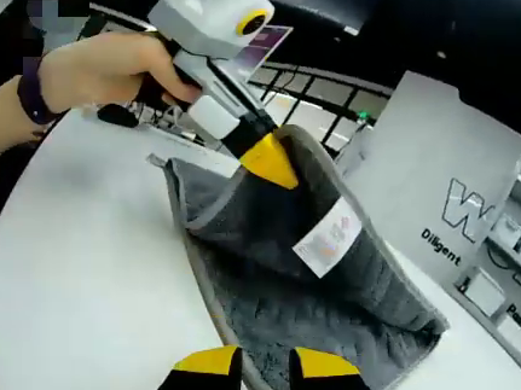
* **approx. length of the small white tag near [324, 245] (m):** 0.05
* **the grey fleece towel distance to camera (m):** 0.24
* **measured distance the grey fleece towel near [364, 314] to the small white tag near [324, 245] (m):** 0.12
